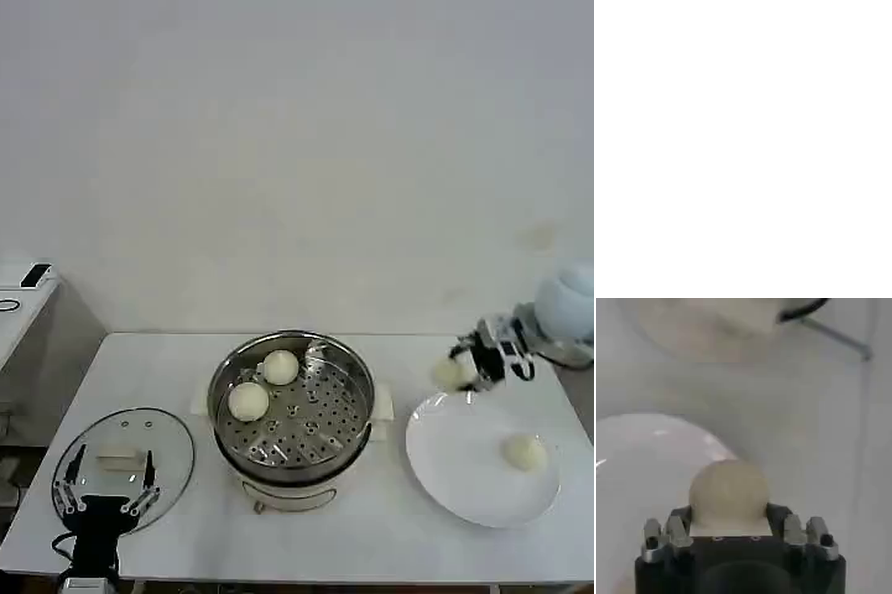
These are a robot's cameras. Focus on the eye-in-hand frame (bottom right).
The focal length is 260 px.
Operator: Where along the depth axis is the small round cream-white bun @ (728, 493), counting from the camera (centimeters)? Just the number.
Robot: 19.3
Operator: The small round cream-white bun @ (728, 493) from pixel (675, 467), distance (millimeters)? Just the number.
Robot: 185
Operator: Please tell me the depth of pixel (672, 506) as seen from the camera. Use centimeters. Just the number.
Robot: 35.5
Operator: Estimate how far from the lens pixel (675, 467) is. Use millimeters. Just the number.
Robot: 358
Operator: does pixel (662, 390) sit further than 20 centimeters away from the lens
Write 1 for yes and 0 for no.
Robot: 1
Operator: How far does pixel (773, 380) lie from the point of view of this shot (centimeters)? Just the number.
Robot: 44.9
